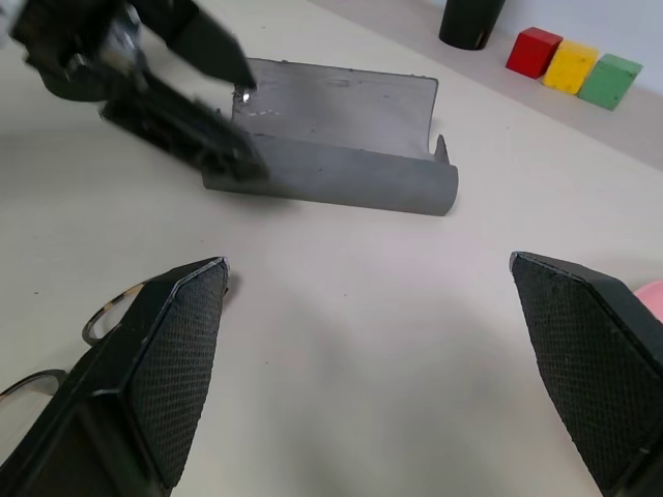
Operator: How far into the scene is the point at 193,266, counting from the camera? Answer in a sentence.
Robot: From where the picture was taken, the point at 193,266 is about 9.0 centimetres away.
Operator: The point at 545,94 farther than the point at 642,464 by? Answer in a sentence.
Robot: The range offset of the point at 545,94 beyond the point at 642,464 is 39.7 centimetres.
Operator: Calculate the distance from the point at 193,266 to the point at 545,94. Answer in a sentence.
Robot: Between the point at 193,266 and the point at 545,94, the distance is 48.9 centimetres.
Operator: How far into the scene is the point at 574,289, counting from the camera? Answer in a sentence.
Robot: Along the camera's viewing axis, the point at 574,289 is 7.6 centimetres out.
Operator: Which one is more in the foreground, the point at 25,389 or the point at 95,308? Answer in a sentence.
Robot: Checking the point at 25,389 against the point at 95,308, the one with less depth is the point at 25,389.
